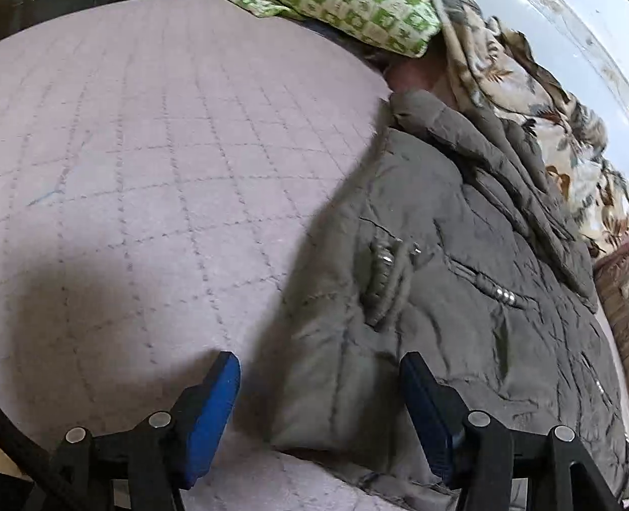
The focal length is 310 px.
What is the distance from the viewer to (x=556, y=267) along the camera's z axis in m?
0.339

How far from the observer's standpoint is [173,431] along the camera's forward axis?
6.3 centimetres

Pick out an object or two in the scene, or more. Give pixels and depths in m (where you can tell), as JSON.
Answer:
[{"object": "cord", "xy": [388, 283]}, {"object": "coat", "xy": [450, 293], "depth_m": 0.170}, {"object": "bed", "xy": [121, 167], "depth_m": 0.150}]

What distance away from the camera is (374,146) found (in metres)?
0.321

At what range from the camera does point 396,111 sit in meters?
0.355

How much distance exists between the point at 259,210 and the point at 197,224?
0.039 meters

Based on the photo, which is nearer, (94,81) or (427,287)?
(427,287)

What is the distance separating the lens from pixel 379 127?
372 mm

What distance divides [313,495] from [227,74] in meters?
0.353

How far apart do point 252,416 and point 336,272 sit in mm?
74

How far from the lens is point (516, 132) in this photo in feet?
1.369

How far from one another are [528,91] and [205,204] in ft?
2.580

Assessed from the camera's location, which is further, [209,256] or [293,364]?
[209,256]

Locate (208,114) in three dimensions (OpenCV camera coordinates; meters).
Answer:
(-0.083, -0.112, 0.216)

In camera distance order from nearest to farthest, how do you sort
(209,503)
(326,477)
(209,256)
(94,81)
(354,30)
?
(209,503)
(326,477)
(209,256)
(94,81)
(354,30)

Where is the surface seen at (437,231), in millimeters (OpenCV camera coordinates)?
(92, -19, 219)

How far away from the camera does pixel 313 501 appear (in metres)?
0.104

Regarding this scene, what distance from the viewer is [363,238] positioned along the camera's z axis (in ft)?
0.543
